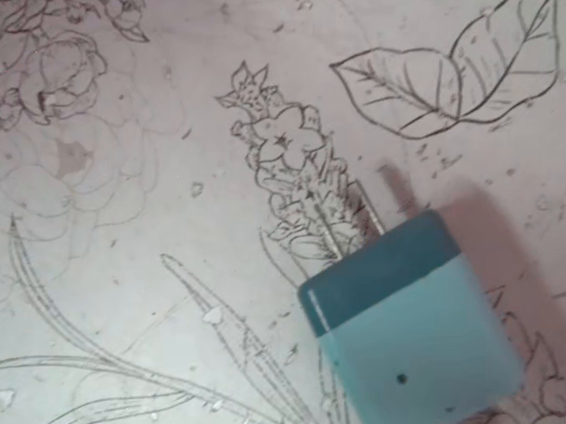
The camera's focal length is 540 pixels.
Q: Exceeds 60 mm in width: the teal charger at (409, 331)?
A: no
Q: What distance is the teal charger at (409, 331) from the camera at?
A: 130 mm
